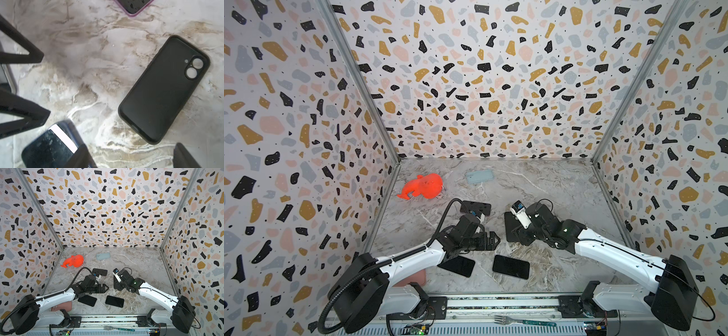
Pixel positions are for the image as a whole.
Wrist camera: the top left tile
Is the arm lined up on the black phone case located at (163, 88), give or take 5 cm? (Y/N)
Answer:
N
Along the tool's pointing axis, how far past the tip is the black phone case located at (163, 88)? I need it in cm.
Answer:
Estimated 12.9 cm.
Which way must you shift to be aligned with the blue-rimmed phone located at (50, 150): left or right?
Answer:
Pretty sure it's left.
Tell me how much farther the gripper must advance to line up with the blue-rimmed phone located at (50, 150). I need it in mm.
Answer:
The blue-rimmed phone located at (50, 150): 75 mm.
